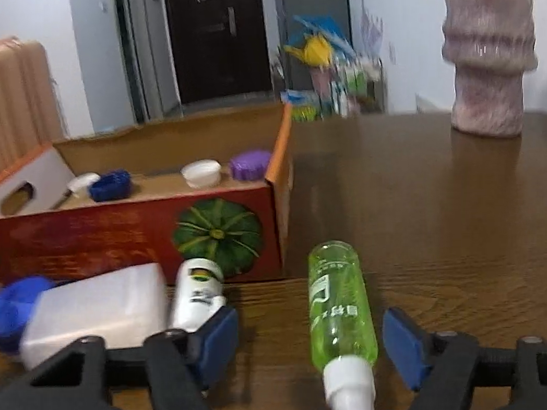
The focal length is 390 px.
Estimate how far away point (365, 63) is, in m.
1.93
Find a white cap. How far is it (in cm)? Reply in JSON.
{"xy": [349, 380], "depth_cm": 15.6}
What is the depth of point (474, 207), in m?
0.32
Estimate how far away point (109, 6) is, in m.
2.69
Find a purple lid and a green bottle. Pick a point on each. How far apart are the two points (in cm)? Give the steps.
Purple lid: at (248, 165), depth: about 40.7 cm
Green bottle: at (343, 342), depth: about 17.3 cm
Offset across the image: about 14.1 cm
Depth offset = 40.7 - 17.3 = 23.4 cm
Straight-line distance = sqrt(offset across the image^2 + depth offset^2) = sqrt(14.1^2 + 23.4^2) = 27.3 cm
